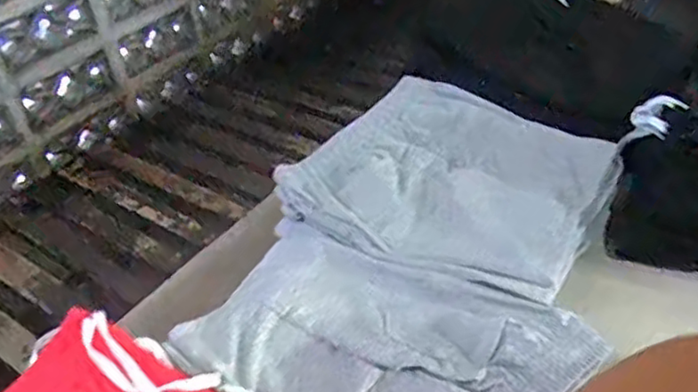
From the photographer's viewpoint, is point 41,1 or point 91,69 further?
point 91,69

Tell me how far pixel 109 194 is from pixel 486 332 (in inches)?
78.53

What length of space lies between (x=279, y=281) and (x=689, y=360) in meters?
0.58

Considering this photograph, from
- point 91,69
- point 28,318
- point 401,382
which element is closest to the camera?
point 401,382

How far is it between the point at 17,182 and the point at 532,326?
241.7 centimetres

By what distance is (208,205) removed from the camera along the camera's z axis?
2.39 metres

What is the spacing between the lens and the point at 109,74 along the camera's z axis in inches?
108.90

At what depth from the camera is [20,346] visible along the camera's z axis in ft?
6.38

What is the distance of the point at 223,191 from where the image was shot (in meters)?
2.54

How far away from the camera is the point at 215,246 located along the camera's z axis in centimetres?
200.7

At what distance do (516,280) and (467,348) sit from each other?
99 millimetres

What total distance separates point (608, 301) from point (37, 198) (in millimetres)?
2229

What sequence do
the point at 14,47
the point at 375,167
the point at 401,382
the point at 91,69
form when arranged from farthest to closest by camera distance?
the point at 91,69 > the point at 14,47 > the point at 375,167 > the point at 401,382

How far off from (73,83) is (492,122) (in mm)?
2154

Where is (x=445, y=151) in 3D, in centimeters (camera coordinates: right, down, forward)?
(13.4, -6.1, 92.4)

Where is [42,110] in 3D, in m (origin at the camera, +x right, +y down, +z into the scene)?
(-1.160, -0.325, 2.518)

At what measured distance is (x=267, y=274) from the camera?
32.57 inches

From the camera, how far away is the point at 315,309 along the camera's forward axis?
779 millimetres

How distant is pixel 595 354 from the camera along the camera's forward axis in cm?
71.2

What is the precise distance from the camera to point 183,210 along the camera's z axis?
2439 mm

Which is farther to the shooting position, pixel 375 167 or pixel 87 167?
pixel 87 167

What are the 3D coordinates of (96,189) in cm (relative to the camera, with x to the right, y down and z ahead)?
(-93.1, -2.5, 245.6)

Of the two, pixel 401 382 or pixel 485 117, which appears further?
pixel 485 117
